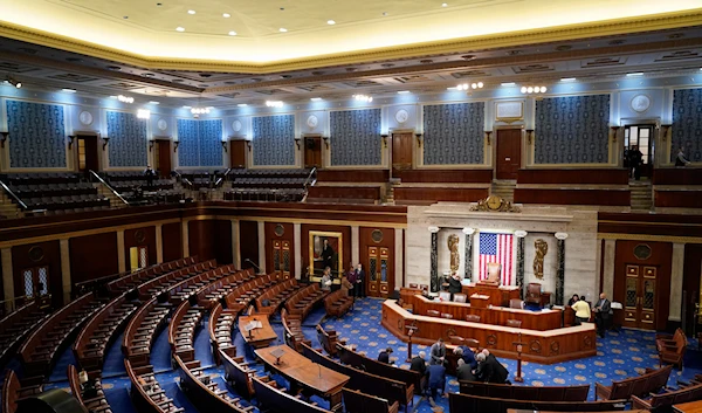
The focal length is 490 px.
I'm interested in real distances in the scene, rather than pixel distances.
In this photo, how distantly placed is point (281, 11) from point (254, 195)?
29.3 ft

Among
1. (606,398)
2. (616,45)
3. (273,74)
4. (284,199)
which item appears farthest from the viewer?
(284,199)

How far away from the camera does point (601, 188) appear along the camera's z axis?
15508mm

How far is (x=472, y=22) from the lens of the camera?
13.5m

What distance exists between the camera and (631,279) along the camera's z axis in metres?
14.5

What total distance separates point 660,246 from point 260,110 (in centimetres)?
1746

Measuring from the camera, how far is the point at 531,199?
53.0 ft

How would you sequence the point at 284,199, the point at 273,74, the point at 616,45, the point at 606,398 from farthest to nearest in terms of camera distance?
1. the point at 284,199
2. the point at 273,74
3. the point at 616,45
4. the point at 606,398

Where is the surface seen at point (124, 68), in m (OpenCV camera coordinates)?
(-7.23, -4.41, 15.55)

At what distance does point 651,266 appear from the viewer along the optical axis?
1422 centimetres

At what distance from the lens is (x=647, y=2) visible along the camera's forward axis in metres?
11.7

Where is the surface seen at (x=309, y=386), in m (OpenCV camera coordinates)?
(-0.73, 3.16, 8.52)

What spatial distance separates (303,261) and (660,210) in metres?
12.3

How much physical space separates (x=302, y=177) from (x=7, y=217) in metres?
11.4

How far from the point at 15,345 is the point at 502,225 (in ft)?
44.0

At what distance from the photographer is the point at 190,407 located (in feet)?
29.3

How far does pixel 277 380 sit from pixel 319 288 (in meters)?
7.72

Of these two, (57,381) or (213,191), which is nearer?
(57,381)

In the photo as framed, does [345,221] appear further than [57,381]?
Yes

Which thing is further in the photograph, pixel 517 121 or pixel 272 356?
pixel 517 121

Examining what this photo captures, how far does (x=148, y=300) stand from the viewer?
46.3 feet

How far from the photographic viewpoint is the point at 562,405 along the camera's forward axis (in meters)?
7.91

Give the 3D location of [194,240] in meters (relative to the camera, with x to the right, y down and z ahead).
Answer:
(-6.52, 1.42, 20.30)
